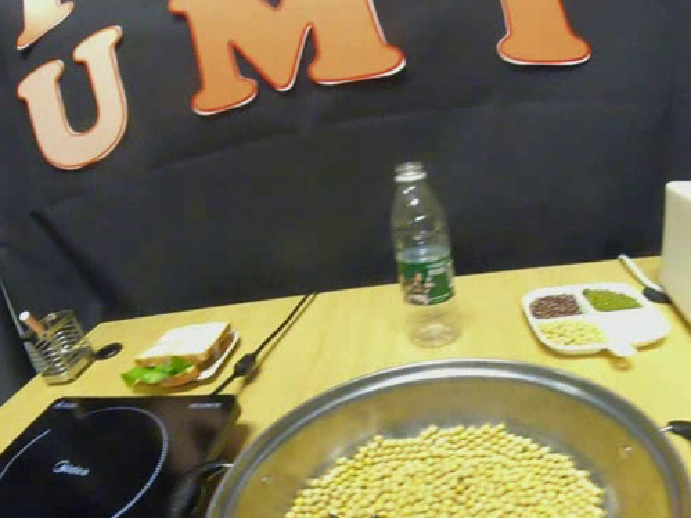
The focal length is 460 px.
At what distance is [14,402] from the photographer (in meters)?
0.50

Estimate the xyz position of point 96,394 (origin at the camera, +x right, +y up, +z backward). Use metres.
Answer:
(-0.330, -0.188, -0.492)

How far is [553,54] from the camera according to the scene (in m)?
0.58

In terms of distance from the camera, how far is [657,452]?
0.585ft

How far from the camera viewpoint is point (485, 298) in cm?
58.6

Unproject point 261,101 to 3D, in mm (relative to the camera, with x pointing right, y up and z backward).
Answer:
(-136, 299, -687)

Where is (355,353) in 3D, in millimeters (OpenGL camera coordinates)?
(11, -125, -507)

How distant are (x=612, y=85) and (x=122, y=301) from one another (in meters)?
1.03

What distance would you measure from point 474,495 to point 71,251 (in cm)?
91.1

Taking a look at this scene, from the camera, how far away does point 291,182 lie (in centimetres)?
73.2

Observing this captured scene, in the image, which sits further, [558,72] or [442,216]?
[558,72]

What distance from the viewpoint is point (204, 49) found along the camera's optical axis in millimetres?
657

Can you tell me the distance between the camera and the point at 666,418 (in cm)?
28.1

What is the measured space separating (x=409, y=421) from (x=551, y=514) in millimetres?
137

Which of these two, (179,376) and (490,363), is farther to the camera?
(179,376)

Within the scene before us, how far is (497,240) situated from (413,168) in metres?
0.33

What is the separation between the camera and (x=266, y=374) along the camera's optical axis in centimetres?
49.3

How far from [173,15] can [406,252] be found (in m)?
0.63

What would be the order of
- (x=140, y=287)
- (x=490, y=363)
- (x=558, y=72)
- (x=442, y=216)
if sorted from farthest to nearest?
(x=140, y=287)
(x=558, y=72)
(x=442, y=216)
(x=490, y=363)

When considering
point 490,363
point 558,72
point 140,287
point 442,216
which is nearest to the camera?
point 490,363

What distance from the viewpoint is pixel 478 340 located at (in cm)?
48.3

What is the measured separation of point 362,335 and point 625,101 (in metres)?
0.60

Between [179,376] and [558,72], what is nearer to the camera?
[179,376]
